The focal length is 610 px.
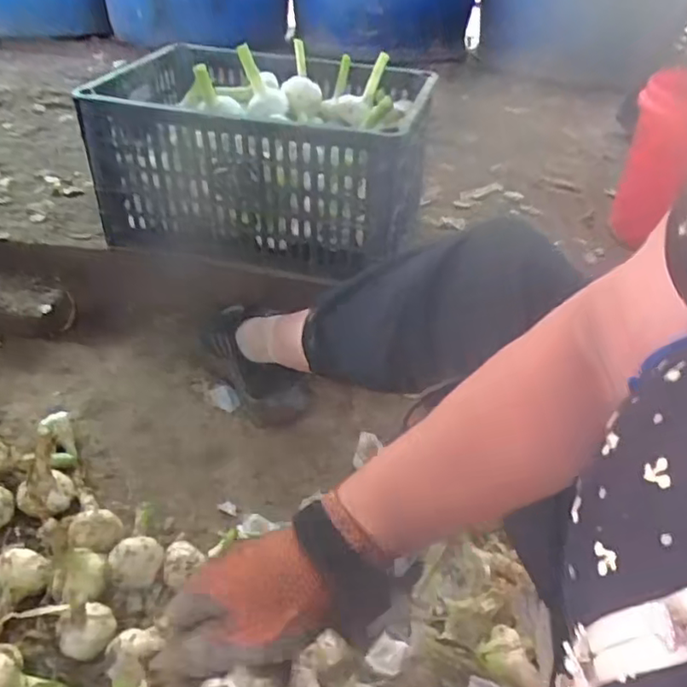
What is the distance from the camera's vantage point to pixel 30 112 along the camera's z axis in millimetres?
1374

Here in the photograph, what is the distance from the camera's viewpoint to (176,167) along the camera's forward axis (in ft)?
2.77

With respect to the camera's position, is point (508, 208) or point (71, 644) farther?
point (508, 208)

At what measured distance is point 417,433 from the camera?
0.35 metres

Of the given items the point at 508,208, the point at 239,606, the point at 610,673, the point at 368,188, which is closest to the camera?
the point at 610,673

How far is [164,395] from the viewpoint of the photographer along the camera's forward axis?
2.607 feet

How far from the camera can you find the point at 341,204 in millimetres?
794

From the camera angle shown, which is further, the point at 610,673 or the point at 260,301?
the point at 260,301

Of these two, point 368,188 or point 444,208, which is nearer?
point 368,188

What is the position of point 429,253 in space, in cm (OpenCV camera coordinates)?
(7.8, -8.2, 55.7)

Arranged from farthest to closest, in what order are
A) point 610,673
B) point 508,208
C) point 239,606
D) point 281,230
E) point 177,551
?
point 508,208, point 281,230, point 177,551, point 239,606, point 610,673

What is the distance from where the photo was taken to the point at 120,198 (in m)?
0.89

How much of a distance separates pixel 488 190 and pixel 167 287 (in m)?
0.59

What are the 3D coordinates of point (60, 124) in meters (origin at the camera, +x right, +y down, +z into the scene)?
(-0.608, -0.471, 1.312)

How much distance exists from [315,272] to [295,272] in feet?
0.10

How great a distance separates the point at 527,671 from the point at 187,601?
11.70 inches

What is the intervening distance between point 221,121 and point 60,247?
36.0cm

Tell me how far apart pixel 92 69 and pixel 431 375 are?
1.56 m

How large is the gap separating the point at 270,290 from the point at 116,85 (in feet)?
1.17

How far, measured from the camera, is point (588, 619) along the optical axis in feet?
0.60

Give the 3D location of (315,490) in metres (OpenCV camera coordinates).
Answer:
(-0.033, 0.173, 0.721)

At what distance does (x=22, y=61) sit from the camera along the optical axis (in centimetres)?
165.6

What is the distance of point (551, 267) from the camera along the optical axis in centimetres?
53.8
